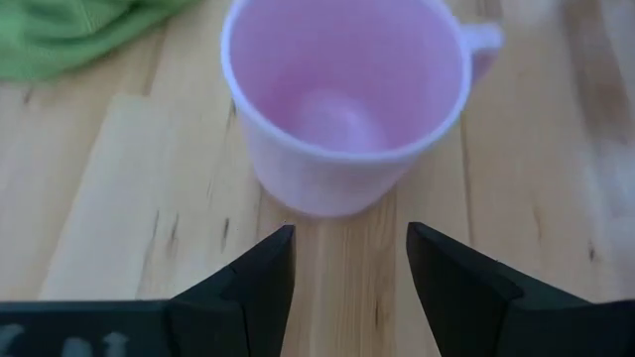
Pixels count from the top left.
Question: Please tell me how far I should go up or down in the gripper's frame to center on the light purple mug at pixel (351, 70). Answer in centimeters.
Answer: 5.2 centimeters up.

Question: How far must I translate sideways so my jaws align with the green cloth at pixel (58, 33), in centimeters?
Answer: 15.6 centimeters left.

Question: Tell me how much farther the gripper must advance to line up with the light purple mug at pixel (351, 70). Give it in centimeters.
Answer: Approx. 8.3 centimeters.

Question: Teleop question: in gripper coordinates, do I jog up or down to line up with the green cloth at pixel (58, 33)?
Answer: Up.

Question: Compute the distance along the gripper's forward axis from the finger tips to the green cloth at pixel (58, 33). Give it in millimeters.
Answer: Approx. 97 millimeters.

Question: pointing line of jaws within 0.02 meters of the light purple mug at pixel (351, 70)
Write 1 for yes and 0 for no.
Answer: 0

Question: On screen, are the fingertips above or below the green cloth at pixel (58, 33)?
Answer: Below.

